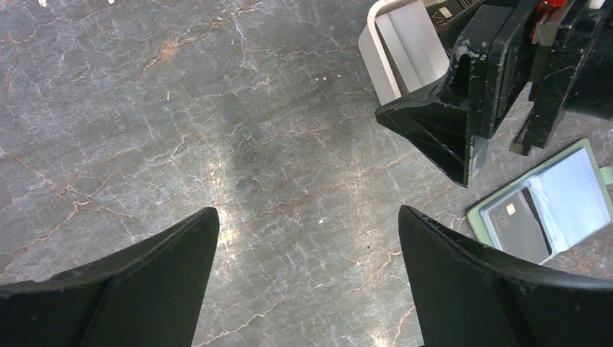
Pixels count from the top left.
**Question:** How far is the fingertip position from the black VIP card at (514, 216)? Measure in m.
**Answer:** 0.272

